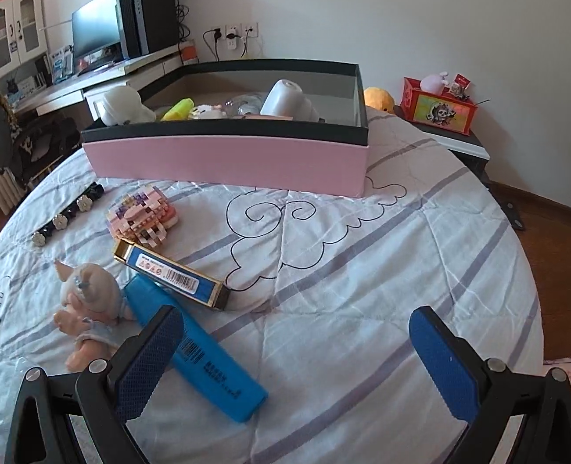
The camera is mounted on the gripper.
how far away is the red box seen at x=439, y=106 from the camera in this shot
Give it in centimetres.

94.1

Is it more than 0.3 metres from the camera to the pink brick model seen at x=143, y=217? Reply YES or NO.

NO.

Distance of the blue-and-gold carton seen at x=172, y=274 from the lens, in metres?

0.139

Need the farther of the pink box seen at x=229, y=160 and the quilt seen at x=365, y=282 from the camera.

pink box

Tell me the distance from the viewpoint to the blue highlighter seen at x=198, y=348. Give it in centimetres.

11.7

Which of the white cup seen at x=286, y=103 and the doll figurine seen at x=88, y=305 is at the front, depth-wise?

doll figurine

